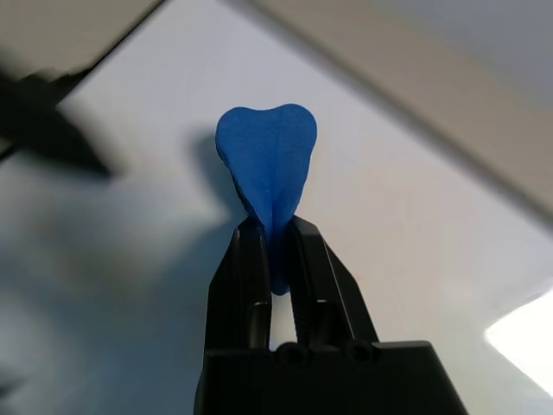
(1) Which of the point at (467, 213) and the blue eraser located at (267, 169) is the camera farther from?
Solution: the point at (467, 213)
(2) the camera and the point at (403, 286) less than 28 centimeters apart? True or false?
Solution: true
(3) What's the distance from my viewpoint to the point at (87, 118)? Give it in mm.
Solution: 185 millimeters
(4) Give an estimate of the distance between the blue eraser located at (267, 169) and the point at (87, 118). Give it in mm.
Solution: 118 millimeters
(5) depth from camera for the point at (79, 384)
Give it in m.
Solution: 0.149 meters
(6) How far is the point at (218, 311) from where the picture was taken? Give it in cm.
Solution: 8.4 centimeters
